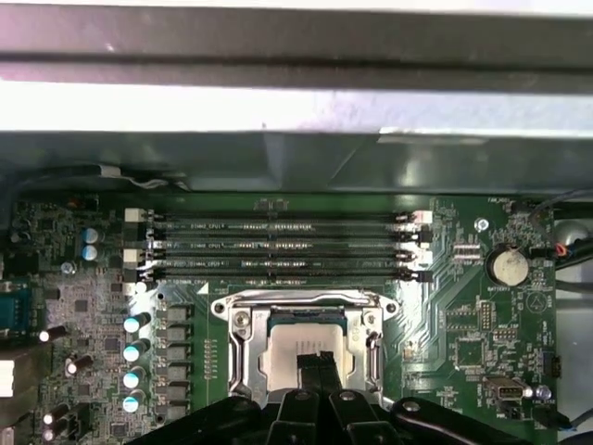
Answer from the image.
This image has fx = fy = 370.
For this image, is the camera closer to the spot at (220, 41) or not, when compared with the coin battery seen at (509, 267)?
Yes.

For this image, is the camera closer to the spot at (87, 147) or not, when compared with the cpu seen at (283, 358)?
Yes.

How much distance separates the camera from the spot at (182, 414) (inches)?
Looks like 8 in.

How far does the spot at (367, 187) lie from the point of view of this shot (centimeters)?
The spot at (367, 187) sits about 19 cm away.

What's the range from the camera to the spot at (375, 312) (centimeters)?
The spot at (375, 312) sits about 20 cm away.

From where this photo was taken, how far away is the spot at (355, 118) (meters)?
Maybe 0.06 m.

